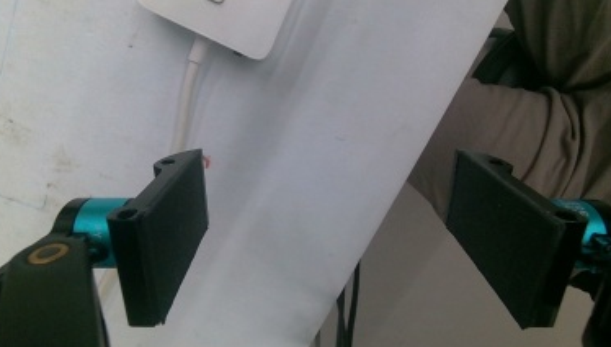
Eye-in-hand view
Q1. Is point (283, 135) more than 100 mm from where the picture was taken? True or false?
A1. True

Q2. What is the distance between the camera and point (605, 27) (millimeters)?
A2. Around 374 mm

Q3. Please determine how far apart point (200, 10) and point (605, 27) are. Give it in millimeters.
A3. Around 415 mm

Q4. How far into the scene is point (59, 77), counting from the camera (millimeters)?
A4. Around 236 mm

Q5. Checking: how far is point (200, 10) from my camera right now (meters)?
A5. Around 0.203 m

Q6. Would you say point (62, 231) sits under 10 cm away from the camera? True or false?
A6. True

